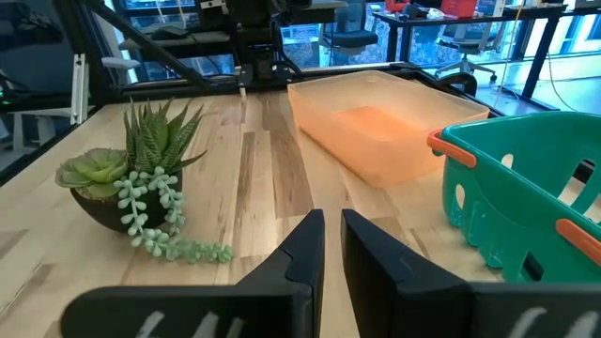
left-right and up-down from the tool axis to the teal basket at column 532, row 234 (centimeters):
right 13.3, down 5.0
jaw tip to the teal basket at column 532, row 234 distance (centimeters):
15.8
